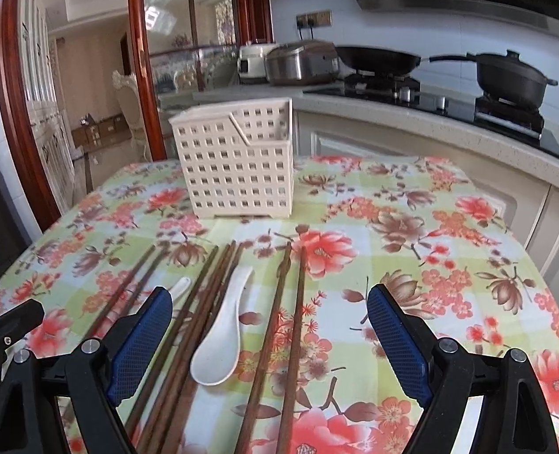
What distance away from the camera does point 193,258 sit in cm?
31.6

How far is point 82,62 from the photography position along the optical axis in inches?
144.03

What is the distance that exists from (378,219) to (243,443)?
12.32 inches

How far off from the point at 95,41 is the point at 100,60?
47.1cm

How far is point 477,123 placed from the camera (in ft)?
1.58

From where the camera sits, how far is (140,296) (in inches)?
10.43

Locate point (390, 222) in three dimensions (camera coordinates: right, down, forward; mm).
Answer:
(152, -6, 351)

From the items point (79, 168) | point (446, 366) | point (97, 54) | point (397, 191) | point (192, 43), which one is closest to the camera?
point (446, 366)

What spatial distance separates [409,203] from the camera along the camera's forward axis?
0.39 meters

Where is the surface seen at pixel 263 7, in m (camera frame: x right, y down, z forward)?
(-0.091, -1.396, 1.321)

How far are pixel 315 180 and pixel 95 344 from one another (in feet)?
1.43

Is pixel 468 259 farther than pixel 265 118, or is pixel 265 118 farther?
pixel 265 118

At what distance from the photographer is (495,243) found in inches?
11.45

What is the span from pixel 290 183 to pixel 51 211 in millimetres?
1466

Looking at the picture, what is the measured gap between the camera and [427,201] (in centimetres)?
39.2

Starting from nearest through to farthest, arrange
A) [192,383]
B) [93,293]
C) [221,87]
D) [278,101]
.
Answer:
[192,383] < [93,293] < [278,101] < [221,87]

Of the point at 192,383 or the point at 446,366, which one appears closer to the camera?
the point at 446,366

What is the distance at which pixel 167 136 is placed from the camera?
1458 mm

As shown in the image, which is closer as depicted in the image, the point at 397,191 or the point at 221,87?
the point at 397,191

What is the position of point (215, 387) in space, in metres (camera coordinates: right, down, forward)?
(-0.049, 0.126, 0.184)

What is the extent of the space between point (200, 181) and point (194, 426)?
11.45 inches

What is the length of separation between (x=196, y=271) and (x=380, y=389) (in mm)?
225

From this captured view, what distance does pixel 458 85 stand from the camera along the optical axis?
2.674ft
